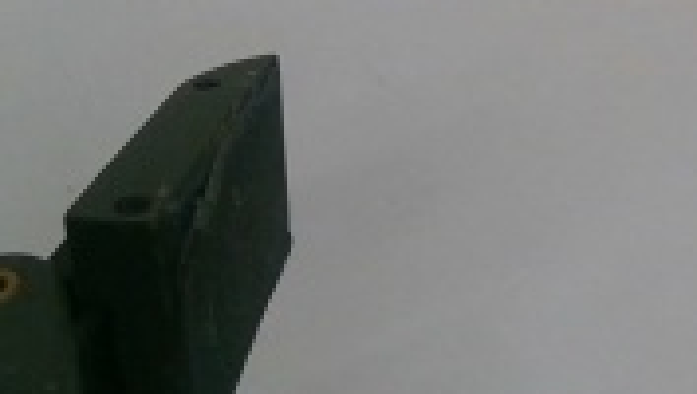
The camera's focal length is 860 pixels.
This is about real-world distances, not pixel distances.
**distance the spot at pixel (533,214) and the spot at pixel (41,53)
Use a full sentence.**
Measured point to point, the spot at pixel (533,214) and the spot at pixel (41,53) are 11.5 centimeters apart.

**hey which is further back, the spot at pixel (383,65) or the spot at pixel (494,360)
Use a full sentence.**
Depth comparison of the spot at pixel (383,65) and the spot at pixel (494,360): the farther is the spot at pixel (383,65).

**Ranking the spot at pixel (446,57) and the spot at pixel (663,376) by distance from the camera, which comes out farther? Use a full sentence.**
Of the pair the spot at pixel (446,57) and the spot at pixel (663,376), the one farther out is the spot at pixel (446,57).

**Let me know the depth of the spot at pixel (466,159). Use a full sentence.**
The spot at pixel (466,159) has a depth from the camera of 19.7 centimeters.

